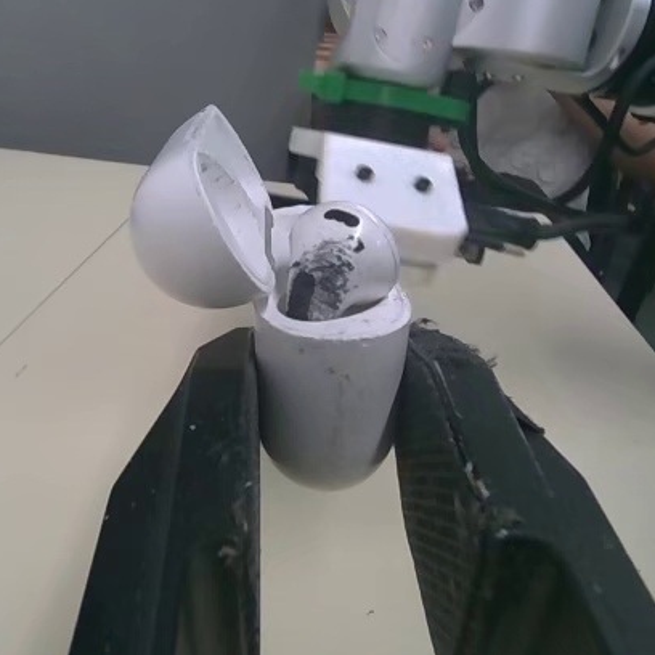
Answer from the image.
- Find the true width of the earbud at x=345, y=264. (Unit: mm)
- Something like 14 millimetres.
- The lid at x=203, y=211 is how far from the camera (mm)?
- 79 millimetres, roughly.
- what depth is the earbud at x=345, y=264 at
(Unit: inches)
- It's 3.2 inches away.
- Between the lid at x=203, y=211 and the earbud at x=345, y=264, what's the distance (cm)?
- I get 1.9 centimetres.
